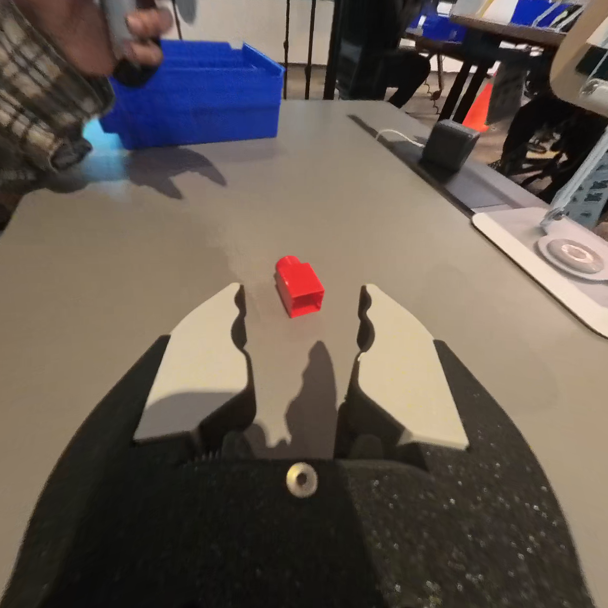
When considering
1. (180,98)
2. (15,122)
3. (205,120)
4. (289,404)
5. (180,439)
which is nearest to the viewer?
(180,439)

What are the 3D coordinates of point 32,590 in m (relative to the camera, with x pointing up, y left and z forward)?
(-0.044, 0.042, 0.040)

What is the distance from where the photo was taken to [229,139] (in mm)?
468

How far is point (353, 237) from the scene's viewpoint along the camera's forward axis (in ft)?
1.08

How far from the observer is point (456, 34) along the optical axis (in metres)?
1.75

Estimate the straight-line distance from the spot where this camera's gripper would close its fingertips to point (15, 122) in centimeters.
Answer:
32.5

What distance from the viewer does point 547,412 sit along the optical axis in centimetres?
20.8

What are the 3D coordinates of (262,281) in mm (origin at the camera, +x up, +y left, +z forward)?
(23, 43, 268)

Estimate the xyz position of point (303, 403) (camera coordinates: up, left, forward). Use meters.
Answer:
(-0.076, 0.000, 0.196)

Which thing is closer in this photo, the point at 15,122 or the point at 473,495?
the point at 473,495

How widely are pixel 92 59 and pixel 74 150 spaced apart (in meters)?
0.10

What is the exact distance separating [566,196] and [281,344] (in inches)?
17.15

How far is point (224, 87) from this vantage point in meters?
0.40

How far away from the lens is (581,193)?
3.993 ft

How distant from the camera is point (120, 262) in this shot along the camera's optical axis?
26.6cm

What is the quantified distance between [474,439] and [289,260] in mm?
213

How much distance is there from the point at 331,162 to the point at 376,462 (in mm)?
496

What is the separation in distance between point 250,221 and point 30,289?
227 mm

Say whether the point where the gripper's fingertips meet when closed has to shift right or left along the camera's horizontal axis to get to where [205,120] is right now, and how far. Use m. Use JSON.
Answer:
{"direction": "left", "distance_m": 0.164}

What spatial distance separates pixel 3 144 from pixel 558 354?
58.2 cm

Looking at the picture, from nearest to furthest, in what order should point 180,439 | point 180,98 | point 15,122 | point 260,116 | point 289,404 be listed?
point 180,439 → point 289,404 → point 15,122 → point 180,98 → point 260,116

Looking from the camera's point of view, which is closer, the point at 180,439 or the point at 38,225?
the point at 180,439

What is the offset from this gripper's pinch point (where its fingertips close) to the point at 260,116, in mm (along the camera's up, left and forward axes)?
(328, 78, 315)

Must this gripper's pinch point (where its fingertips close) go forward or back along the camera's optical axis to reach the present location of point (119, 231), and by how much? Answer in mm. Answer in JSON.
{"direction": "forward", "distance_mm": 151}

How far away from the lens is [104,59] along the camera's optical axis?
25.0 centimetres

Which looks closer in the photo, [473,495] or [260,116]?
[473,495]

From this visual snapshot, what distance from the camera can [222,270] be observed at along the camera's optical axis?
273mm
